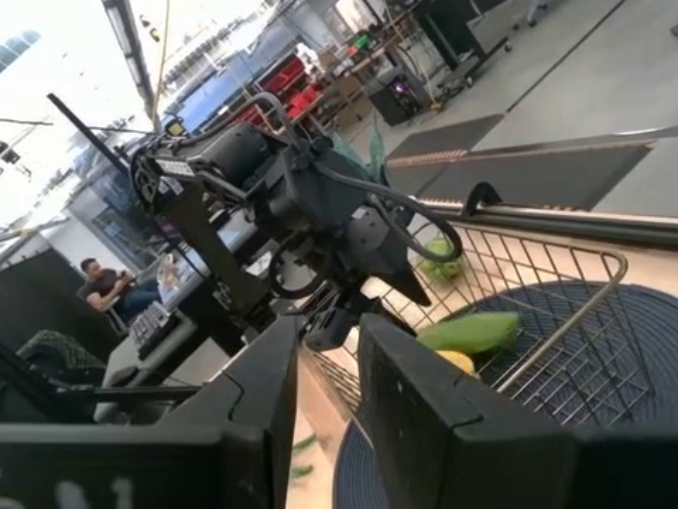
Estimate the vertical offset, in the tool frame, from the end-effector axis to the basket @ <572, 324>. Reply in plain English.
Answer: In the end effector's frame, the vertical correction needed to align with the basket @ <572, 324> is 9.0 cm down.
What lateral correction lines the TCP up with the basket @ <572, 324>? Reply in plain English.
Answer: I need to move sideways to line up with the basket @ <572, 324>, and the move is 17.8 cm to the right.
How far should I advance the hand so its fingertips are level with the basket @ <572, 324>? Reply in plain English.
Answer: Counting only the direction the gripper points, the basket @ <572, 324> is ahead of the jaw tips by 16.9 cm.
